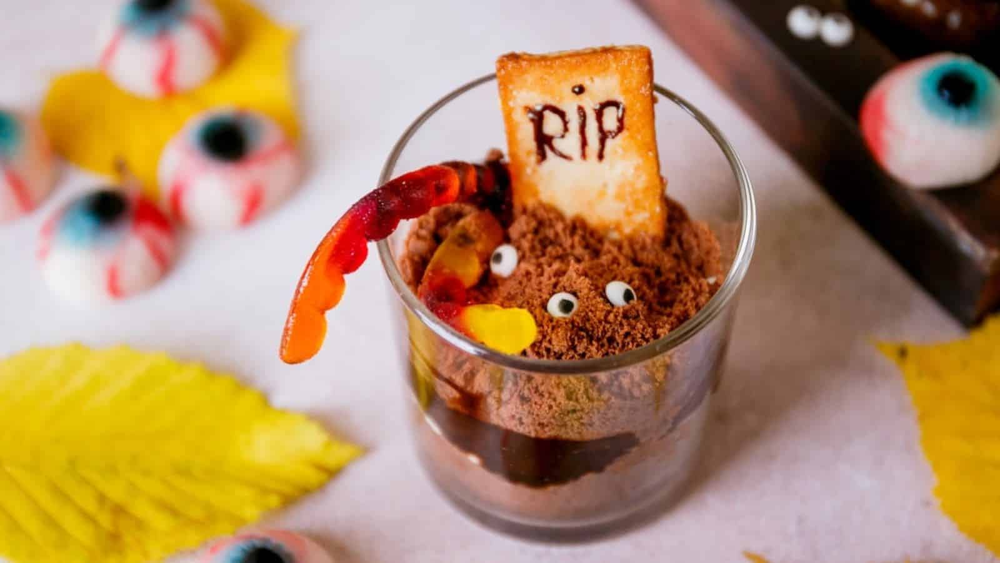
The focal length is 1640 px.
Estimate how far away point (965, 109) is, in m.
0.411
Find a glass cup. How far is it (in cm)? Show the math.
Pixel: (570, 408)
Edge pixels: (530, 536), (658, 87)
Size in pixels = √((658 - 530)² + (536 - 87)²) = 467 px
Actual size ≈ 10.6 cm
Depth = focal length · actual size / size in pixels = 1640 · 10.6 / 467 = 37.2 cm
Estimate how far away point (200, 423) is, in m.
0.418
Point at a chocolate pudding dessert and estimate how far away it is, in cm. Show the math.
Pixel: (545, 303)
Edge pixels: (541, 58), (553, 535)
Size in pixels = √((553 - 541)² + (535 - 58)²) = 477 px
Actual size ≈ 10.6 cm
Depth = focal length · actual size / size in pixels = 1640 · 10.6 / 477 = 36.4 cm
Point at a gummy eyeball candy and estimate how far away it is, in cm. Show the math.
Pixel: (227, 168)
Edge pixels: (162, 189), (294, 147)
Size in pixels = √((294 - 162)² + (189 - 147)²) = 139 px
Actual size ≈ 3.8 cm
Depth = focal length · actual size / size in pixels = 1640 · 3.8 / 139 = 44.8 cm
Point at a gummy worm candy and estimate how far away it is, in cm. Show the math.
Pixel: (378, 228)
Edge pixels: (280, 349), (498, 159)
Size in pixels = √((498 - 280)² + (349 - 159)²) = 289 px
Actual size ≈ 6.2 cm
Depth = focal length · actual size / size in pixels = 1640 · 6.2 / 289 = 35.2 cm
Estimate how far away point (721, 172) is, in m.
0.375
